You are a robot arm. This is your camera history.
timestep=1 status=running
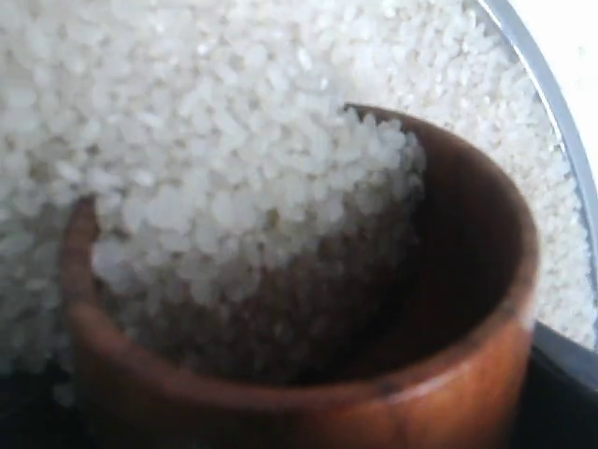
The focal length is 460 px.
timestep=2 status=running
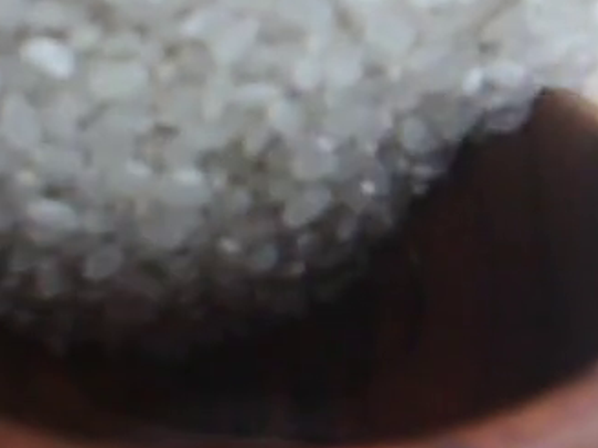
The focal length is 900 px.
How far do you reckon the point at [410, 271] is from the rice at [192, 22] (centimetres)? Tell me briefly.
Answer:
The rice at [192, 22] lies at a distance from the point at [410, 271] of about 4.5 centimeters.
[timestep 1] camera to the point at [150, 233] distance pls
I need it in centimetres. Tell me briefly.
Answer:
The estimated depth of the point at [150, 233] from the camera is 8.0 centimeters.
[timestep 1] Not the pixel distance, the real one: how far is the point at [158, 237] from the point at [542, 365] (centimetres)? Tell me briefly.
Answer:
As the crow flies, the point at [158, 237] to the point at [542, 365] is 6.7 centimeters.
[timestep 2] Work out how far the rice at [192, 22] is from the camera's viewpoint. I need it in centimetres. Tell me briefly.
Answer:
Relative to the camera, the rice at [192, 22] sits at a depth of 8.5 centimeters.
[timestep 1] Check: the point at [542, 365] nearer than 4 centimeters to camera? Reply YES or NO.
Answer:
NO
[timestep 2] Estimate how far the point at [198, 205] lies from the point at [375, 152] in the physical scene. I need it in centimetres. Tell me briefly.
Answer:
The 3D distance between the point at [375, 152] and the point at [198, 205] comes to 2.1 centimeters.
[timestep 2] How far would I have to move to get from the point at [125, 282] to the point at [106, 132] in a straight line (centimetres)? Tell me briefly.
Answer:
The distance of the point at [125, 282] from the point at [106, 132] is about 2.1 centimeters.
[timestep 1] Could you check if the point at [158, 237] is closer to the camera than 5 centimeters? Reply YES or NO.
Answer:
NO
